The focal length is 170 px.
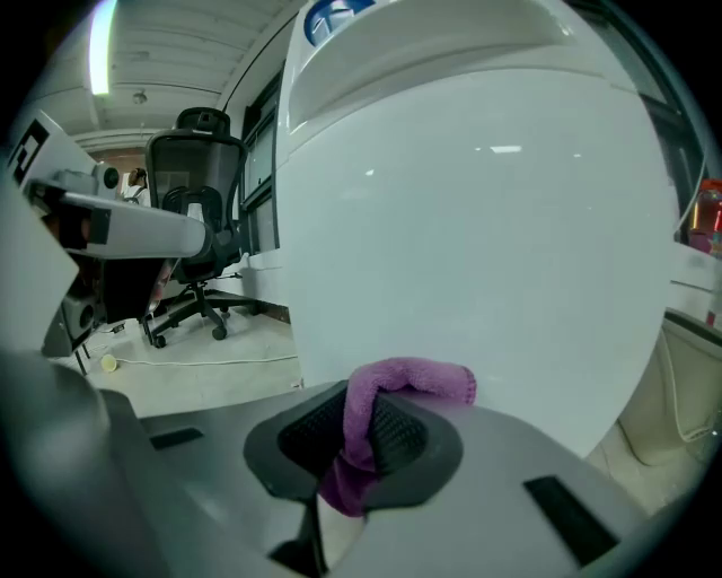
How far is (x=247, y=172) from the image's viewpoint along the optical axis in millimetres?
1498

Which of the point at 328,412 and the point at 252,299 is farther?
the point at 252,299

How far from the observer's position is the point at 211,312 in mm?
632

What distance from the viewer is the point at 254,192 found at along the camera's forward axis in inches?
54.47

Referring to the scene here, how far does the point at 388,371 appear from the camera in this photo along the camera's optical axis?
83 millimetres

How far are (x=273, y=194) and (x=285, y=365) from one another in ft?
4.090

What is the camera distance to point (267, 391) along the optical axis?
0.359 m

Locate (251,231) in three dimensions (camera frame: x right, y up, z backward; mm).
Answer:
(-1319, 753, -1782)

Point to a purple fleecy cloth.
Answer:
(412, 378)

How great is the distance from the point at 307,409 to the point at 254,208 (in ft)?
7.257

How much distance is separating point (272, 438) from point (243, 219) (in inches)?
90.34

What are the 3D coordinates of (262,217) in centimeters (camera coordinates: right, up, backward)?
(-106.7, 83.9, -161.2)

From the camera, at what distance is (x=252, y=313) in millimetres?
1014

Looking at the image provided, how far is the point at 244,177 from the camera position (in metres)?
1.509

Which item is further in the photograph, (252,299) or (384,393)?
(252,299)

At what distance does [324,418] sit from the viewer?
72 millimetres

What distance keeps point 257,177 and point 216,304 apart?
134.8cm

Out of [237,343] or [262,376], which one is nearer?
[262,376]
